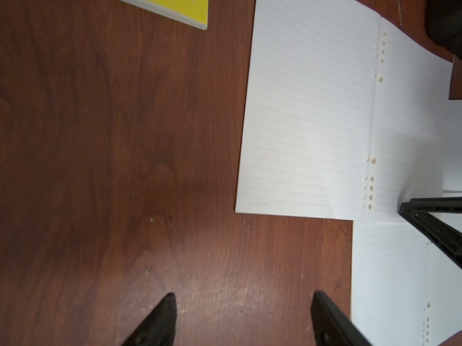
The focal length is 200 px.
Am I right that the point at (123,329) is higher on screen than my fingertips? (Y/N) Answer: N.
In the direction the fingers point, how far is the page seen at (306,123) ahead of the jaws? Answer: The page seen at (306,123) lies ahead of the gripper tips, along the gripper axis, by 12.6 centimeters.
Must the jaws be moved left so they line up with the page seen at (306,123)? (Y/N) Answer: N.
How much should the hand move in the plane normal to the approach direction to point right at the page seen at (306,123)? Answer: The alignment correction needed for the page seen at (306,123) in the gripper's frame is 5.5 centimeters right and 4.9 centimeters up.
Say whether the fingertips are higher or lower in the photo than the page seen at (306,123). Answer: The fingertips are lower in the photo.
